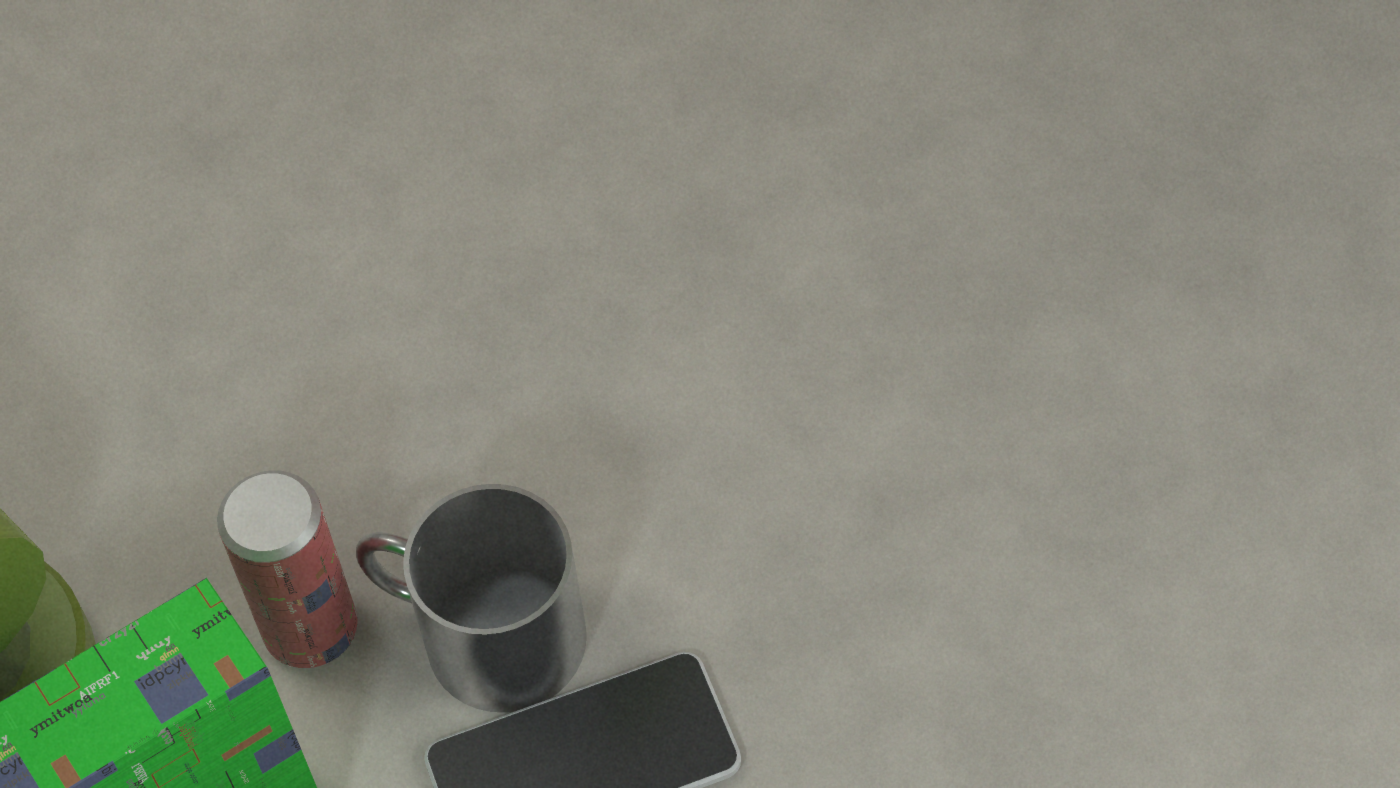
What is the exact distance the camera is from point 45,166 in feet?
5.471

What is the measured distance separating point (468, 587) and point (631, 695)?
0.114m

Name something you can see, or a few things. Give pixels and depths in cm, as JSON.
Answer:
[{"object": "mug", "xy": [489, 584], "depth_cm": 150.2}, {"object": "phone", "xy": [601, 737], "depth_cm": 144.7}]

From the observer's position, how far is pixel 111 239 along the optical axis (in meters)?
1.637

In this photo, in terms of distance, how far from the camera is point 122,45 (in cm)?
171.4

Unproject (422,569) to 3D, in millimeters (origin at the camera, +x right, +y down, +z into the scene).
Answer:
(-147, 93, 1444)

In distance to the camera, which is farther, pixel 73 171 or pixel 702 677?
pixel 73 171

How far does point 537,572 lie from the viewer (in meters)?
1.502

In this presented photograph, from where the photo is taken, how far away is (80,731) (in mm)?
1242

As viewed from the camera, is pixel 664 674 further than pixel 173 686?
Yes

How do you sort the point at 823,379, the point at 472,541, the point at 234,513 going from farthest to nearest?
the point at 823,379 > the point at 472,541 > the point at 234,513

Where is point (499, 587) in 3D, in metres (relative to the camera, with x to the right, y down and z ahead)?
(-0.111, 0.107, 1.501)

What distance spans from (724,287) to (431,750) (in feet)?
1.099

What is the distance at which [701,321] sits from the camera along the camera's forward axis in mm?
1590

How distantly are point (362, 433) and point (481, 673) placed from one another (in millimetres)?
200

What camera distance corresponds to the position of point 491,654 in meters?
1.404

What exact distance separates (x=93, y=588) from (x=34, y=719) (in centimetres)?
27.4

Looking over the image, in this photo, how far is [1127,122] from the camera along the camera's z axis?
65.01 inches
